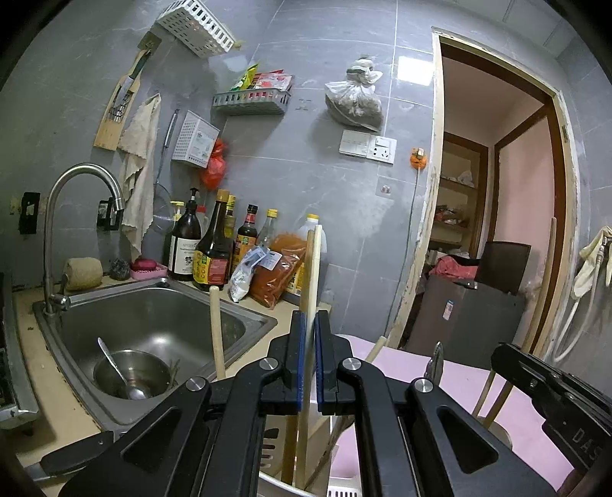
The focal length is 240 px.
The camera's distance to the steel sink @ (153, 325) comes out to 49 centimeters.
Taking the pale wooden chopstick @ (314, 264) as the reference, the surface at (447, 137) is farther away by 147 centimeters.
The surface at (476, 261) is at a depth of 146 centimeters.
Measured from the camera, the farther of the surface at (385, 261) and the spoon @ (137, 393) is the surface at (385, 261).
